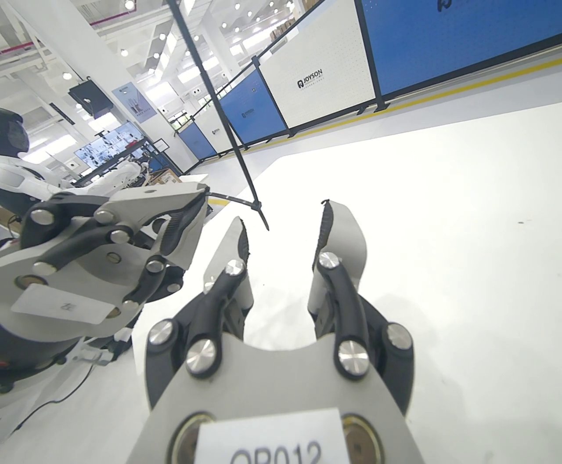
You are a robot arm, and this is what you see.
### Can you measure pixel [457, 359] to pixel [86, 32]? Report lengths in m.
6.0 metres

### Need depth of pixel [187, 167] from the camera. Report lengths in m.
4.8 metres

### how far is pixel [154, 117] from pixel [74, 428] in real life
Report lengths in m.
5.0 metres

